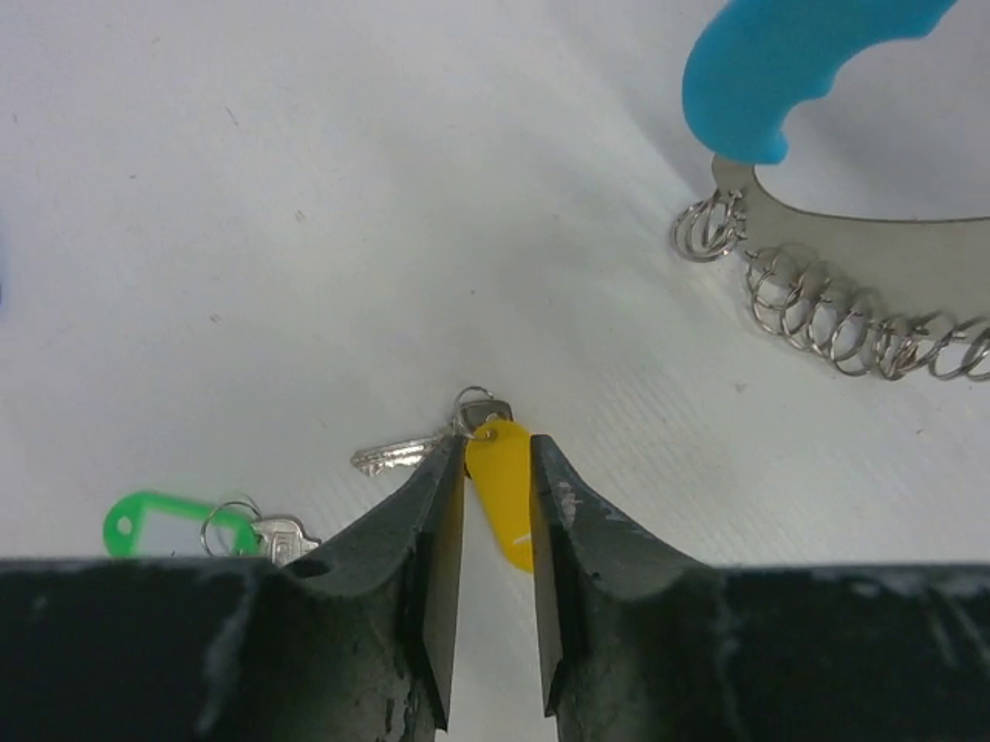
Which way in the image should the green tag located at (152,524) be dragged so it ends up nearer the yellow plastic tag located at (497,459), right or left?
right

Switching this landscape shot to portrait by rotating it 90 degrees to the left, is the key located at (283,537) above or below the yellow plastic tag located at (497,459)?
below

If I pad the canvas so the key located at (283,537) ends up centred, which side needs no padding, right or left?
right

